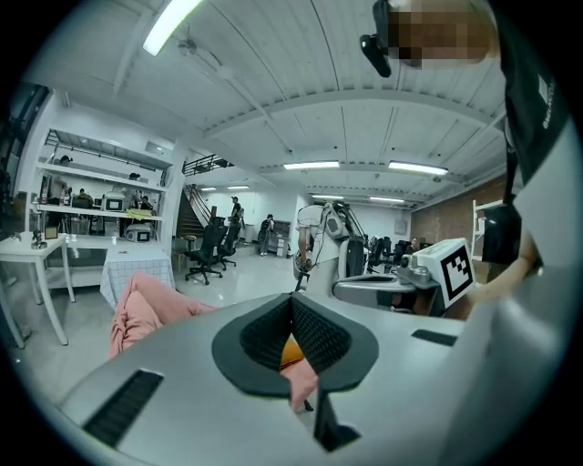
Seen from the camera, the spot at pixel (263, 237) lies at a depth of 14.7 ft.
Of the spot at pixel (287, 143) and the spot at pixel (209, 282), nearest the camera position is the spot at pixel (209, 282).
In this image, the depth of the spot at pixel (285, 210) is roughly 15.2 ft.
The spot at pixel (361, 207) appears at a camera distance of 14.7 ft.
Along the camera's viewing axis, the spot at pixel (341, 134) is 6.8 ft out.
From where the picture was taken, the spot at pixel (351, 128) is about 6.1 ft away.
